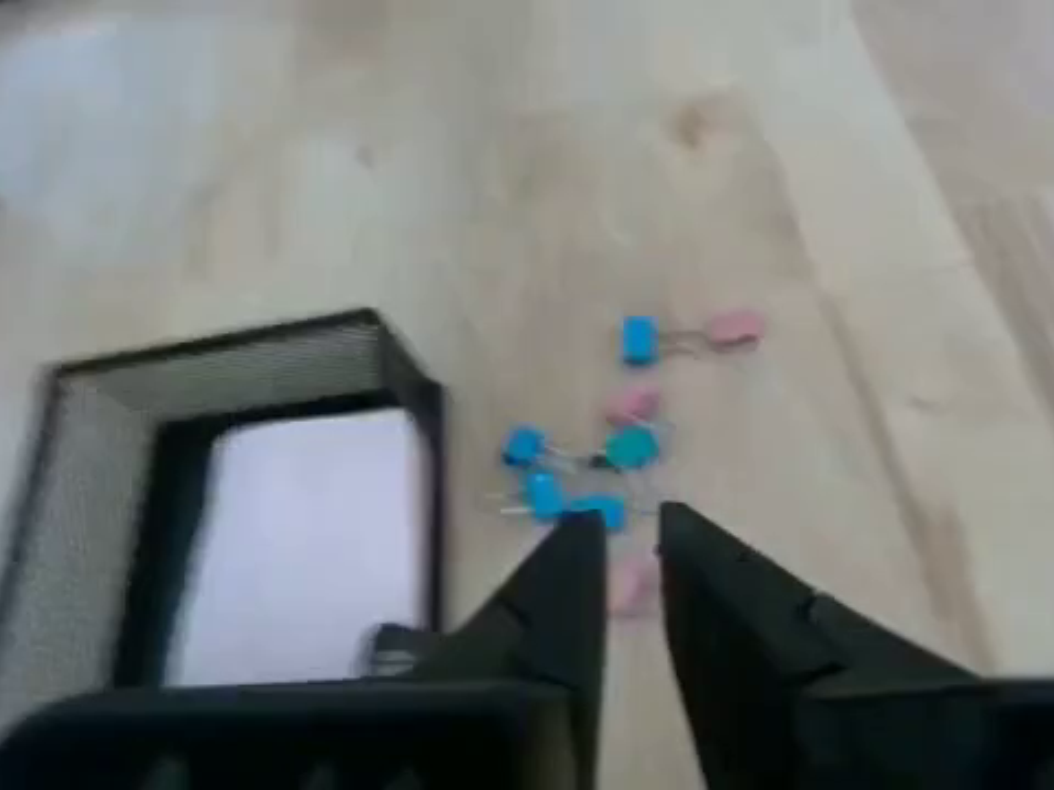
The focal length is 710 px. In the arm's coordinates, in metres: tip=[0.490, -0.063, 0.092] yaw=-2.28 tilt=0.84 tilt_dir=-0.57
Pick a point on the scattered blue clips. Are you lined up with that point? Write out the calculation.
Scattered blue clips: at (547, 494)
Spot straight below the gripper: (652, 634)
Gap right in the image: about -0.028 m
Gap up in the image: about 0.040 m
Image right, in the arm's axes = (cos(yaw), sin(yaw)) = (cos(-2.28), sin(-2.28)) = (-0.651, -0.759)
Image up, in the arm's axes = (-sin(yaw), cos(yaw)) = (0.759, -0.651)
Move = gap right * image right + gap up * image up = -0.028 * (-0.651, -0.759) + 0.040 * (0.759, -0.651) = (0.049, -0.005) m
New position = tip + move = (0.490, -0.063) + (0.049, -0.005) = (0.539, -0.068) m
Distance to move = sqrt(0.049^2 + (-0.005)^2) = 0.049 m
Lined up (within 0.02 m)? 0.049 >= 0.02, so no
